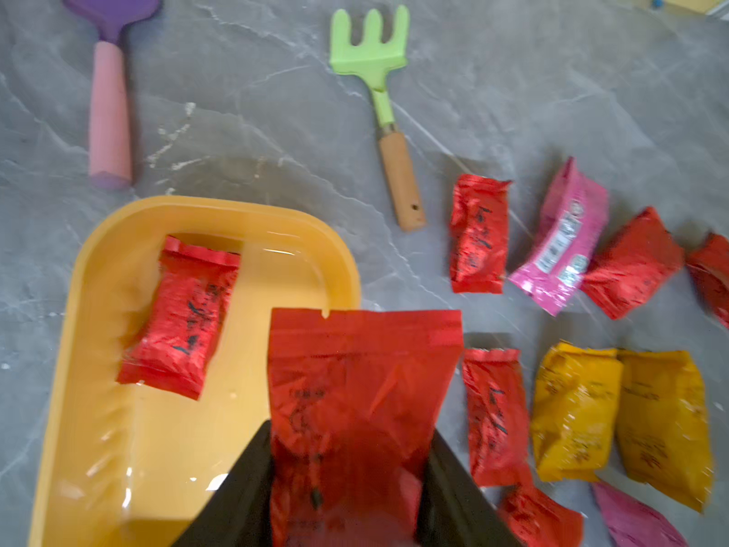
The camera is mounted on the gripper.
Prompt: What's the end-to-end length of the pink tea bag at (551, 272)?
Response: approx. 124 mm

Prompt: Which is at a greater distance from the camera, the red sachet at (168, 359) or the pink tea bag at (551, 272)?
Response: the pink tea bag

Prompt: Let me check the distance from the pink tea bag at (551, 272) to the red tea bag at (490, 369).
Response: approx. 97 mm

